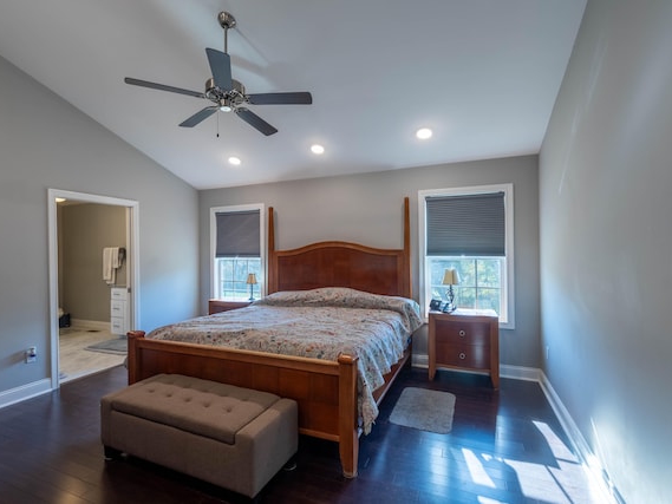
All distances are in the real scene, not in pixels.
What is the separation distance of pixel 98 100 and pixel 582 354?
5.04m

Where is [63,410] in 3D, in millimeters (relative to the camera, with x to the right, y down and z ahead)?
(-2471, 1431, 3019)

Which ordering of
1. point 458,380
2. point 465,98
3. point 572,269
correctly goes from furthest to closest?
point 458,380 > point 465,98 > point 572,269

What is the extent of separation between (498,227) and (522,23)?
212 cm

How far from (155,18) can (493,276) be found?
13.6 ft

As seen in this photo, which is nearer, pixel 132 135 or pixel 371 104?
pixel 371 104

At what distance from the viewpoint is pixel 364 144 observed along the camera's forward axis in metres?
3.95

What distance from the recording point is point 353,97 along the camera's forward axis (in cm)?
321

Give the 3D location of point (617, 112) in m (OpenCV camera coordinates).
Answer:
(1.46, -0.73, 1.83)

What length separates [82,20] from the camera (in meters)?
2.78

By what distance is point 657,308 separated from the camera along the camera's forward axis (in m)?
1.47

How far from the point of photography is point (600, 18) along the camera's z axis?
2066mm

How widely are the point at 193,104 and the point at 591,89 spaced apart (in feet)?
11.1

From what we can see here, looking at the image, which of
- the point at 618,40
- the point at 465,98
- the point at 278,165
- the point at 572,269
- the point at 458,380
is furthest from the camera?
the point at 278,165

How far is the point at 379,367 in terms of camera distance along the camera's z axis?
2583mm

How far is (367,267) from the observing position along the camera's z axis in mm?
4411

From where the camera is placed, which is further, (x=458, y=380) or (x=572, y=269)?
(x=458, y=380)

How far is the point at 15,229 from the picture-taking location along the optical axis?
325cm

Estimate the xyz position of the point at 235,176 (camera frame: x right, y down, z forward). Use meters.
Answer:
(-1.49, -1.12, 5.03)

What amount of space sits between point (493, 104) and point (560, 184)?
930mm

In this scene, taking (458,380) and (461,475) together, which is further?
(458,380)

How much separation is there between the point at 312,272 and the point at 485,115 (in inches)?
107

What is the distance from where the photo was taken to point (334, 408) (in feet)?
7.23
